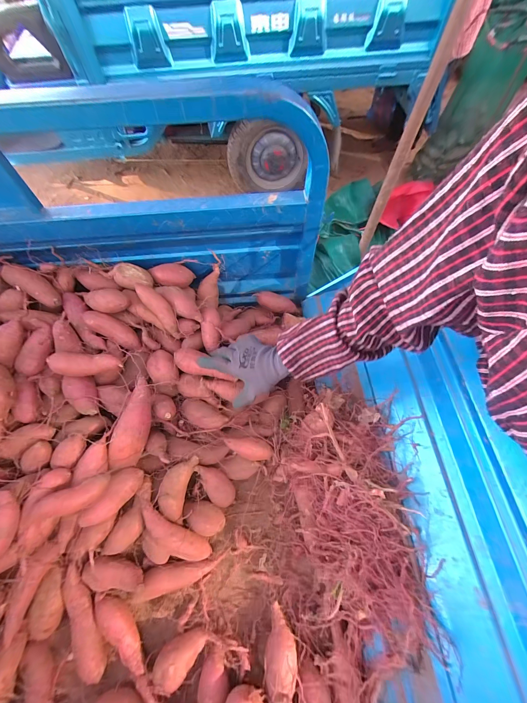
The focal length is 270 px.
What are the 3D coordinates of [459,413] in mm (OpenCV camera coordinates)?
(302, 96, 422)

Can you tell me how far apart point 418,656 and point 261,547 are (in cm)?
25.6

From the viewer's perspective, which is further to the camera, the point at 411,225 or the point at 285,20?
the point at 285,20

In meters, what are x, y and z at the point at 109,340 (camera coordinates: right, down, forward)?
(-0.299, -0.021, 0.533)

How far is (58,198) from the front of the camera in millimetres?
1786

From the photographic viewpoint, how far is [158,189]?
202.0 centimetres

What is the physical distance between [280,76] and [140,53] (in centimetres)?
60.5

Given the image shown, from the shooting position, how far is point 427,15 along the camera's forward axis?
1.114 meters

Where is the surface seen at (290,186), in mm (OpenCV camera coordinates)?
(179, -1080, 1796)

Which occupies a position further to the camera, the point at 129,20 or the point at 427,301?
the point at 129,20

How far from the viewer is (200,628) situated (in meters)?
0.430

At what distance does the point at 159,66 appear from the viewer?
1.174 m

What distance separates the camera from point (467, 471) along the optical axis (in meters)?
0.405

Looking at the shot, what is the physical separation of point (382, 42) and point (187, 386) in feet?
5.422

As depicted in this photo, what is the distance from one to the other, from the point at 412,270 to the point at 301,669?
1.862 feet

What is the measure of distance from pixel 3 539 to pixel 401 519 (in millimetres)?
582

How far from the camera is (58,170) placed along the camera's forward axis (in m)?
1.790

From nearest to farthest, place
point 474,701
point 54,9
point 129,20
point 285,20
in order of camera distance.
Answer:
point 474,701 → point 54,9 → point 129,20 → point 285,20

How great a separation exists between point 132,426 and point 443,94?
2.160 m

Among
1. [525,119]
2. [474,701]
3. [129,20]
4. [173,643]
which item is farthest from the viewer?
[129,20]

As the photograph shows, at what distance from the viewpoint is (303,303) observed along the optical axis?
0.698 m

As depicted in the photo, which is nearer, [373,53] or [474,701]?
[474,701]

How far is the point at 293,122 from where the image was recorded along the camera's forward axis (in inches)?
14.37
